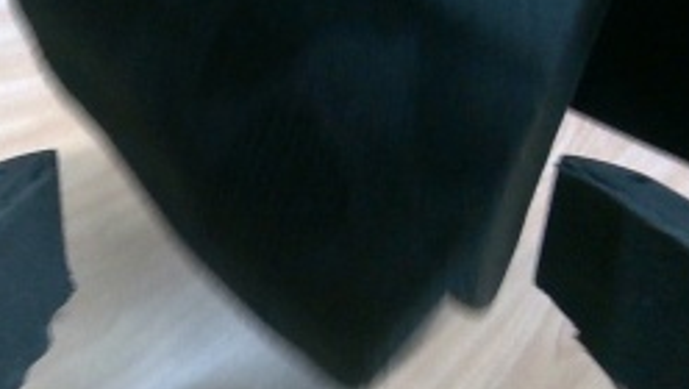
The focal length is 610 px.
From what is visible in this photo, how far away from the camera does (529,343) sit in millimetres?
280

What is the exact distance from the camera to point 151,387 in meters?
0.215

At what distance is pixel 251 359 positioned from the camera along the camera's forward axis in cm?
23.6

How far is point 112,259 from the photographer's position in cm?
25.9

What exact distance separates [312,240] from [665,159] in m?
0.426

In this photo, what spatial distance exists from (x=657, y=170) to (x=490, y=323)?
222 millimetres

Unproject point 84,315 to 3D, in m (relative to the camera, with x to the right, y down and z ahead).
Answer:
(-0.104, 0.049, 0.232)

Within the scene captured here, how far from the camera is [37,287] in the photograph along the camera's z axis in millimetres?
84

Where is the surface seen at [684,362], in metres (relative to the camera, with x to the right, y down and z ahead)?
(0.040, 0.020, 0.081)

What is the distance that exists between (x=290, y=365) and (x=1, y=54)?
0.995ft

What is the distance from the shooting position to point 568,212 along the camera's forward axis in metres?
0.101

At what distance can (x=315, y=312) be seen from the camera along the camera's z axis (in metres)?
0.100

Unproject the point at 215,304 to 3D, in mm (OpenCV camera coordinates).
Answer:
(-55, 47, 254)

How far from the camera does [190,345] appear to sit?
0.768ft

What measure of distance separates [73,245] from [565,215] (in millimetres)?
223

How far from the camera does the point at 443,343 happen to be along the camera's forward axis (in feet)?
0.879
